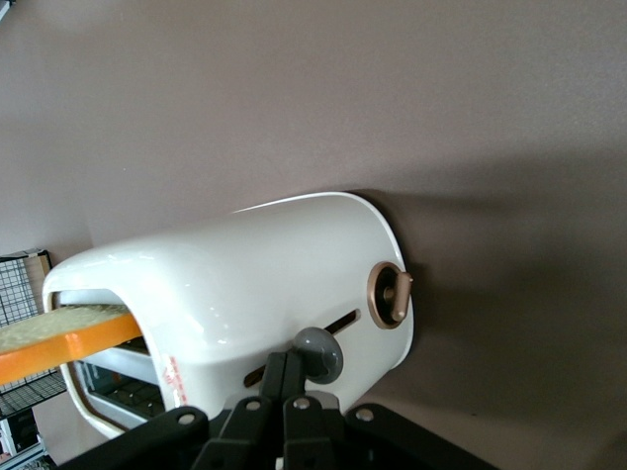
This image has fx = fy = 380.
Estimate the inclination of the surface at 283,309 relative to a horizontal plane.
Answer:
Roughly 87°
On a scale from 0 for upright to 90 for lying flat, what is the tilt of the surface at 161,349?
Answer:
Roughly 87°
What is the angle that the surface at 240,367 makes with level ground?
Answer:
Roughly 64°
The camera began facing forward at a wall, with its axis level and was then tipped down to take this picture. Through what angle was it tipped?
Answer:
Roughly 48°
